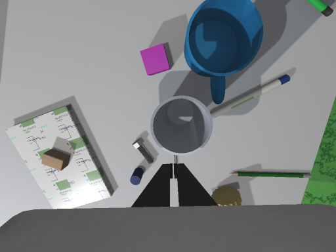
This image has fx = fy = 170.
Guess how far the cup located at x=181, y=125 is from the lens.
Roughly 283 millimeters
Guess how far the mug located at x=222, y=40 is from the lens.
Roughly 250 millimeters
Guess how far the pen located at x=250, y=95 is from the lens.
Roughly 261 millimeters
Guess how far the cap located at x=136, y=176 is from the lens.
Roughly 289 millimeters
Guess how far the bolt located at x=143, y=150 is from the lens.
Roughly 296 millimeters
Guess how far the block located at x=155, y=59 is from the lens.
Roughly 235 millimeters
